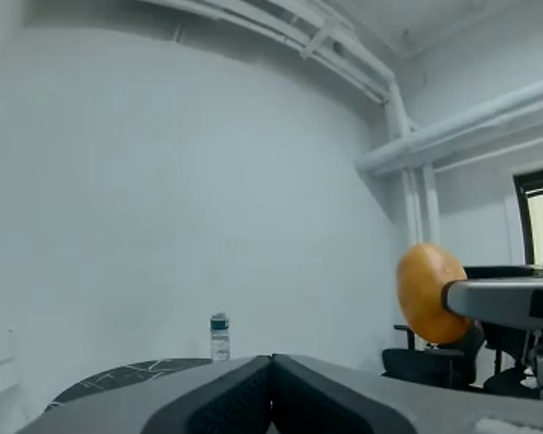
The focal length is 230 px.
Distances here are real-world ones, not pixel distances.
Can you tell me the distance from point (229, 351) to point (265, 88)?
1.722 meters

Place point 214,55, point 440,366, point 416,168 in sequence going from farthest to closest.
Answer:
1. point 416,168
2. point 214,55
3. point 440,366

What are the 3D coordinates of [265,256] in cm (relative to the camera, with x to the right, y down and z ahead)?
(-3.7, 23.7, 135.7)

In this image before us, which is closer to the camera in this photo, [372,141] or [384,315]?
[384,315]

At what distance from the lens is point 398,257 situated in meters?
2.038

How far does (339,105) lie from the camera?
2060mm

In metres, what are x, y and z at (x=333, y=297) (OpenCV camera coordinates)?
(0.456, 0.584, 1.569)

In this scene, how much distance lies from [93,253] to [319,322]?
56.23 inches

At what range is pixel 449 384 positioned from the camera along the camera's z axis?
2.984ft

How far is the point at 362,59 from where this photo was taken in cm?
164.5

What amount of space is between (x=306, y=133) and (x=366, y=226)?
938 millimetres

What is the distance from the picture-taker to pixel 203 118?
132.7 cm

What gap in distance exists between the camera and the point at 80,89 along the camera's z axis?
3.201ft

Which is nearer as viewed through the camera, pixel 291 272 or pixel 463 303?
pixel 463 303

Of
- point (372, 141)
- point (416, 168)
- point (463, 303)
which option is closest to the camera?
point (463, 303)

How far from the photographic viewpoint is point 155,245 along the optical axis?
1056 mm

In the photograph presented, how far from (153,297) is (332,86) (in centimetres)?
229.9

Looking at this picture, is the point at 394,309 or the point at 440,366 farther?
the point at 394,309

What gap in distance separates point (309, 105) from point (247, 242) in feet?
4.270

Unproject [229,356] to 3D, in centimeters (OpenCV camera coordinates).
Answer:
(-16.3, 52.8, 76.6)

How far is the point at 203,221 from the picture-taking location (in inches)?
47.57

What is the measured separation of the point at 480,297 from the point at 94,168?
136.3 centimetres

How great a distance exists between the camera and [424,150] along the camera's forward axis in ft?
5.084
